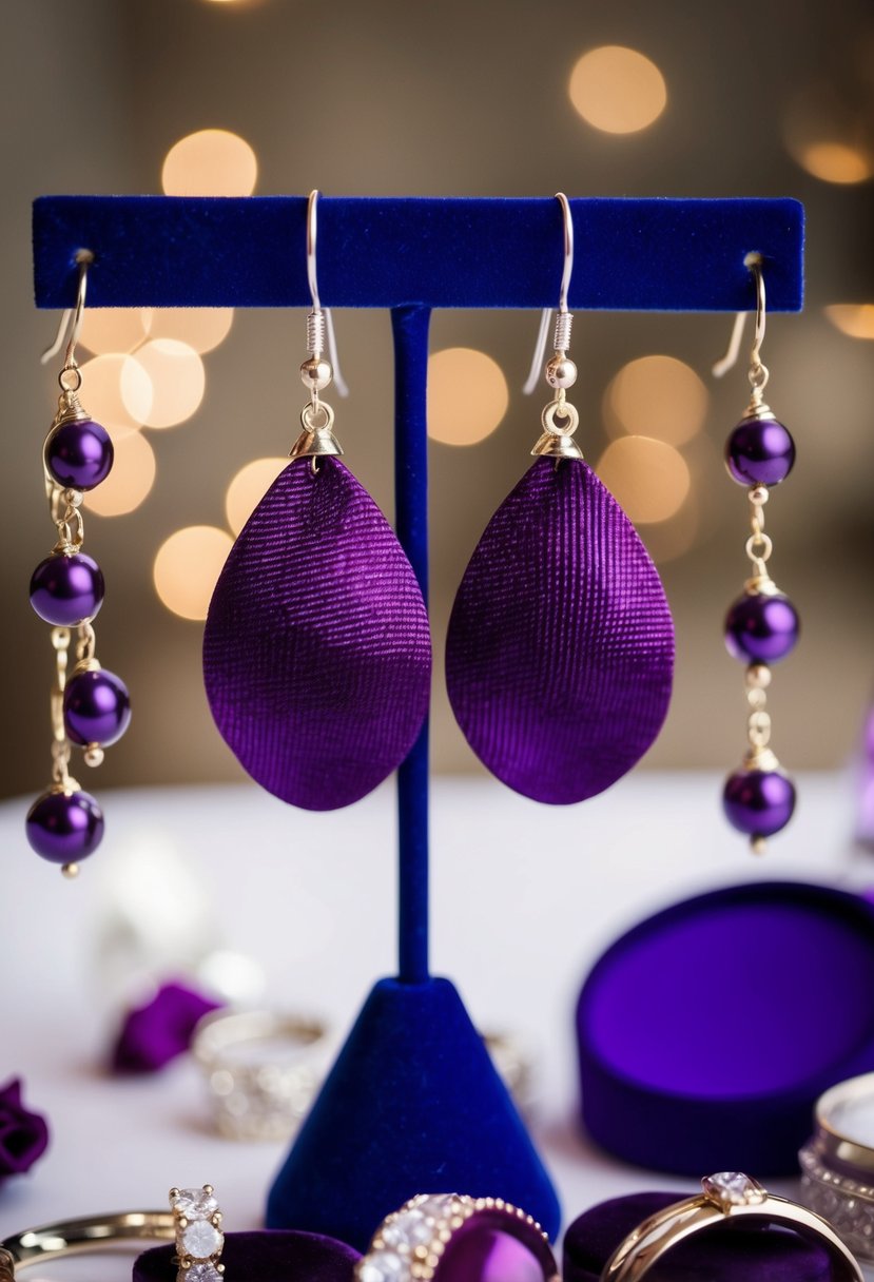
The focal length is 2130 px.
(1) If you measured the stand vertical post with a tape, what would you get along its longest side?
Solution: 73 mm
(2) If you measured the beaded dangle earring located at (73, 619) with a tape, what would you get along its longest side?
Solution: 67 mm
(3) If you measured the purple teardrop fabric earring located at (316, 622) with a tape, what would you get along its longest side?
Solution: 64 mm
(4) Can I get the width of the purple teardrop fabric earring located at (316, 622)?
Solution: 22 mm
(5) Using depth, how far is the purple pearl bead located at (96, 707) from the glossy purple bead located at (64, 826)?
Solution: 13 mm
